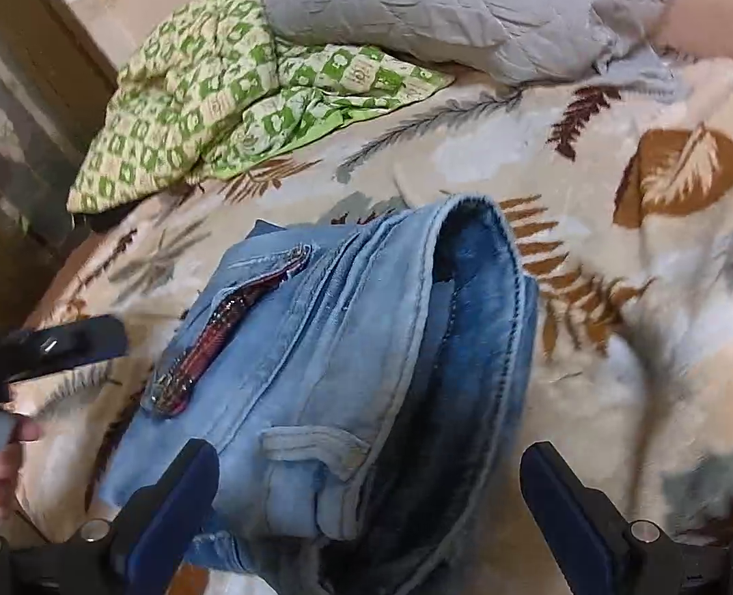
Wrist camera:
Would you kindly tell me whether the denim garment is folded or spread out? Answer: The denim garment is folded.
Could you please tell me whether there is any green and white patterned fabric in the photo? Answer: Yes, there is a piece of green and white patterned fabric near the top left.
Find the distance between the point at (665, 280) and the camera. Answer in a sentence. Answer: It's roughly 174 millimetres from the lens.
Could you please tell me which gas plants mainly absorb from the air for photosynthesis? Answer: Carbon dioxide.
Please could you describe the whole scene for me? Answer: A piece of blue denim clothing lies on a beige covering printed with brown and grey leaves. Behind it are a bunched green and white patterned cloth and something covered in grey fabric. Dark gripper fingers reach in from the lower corners, and another dark object and part of a hand show at the left edge.
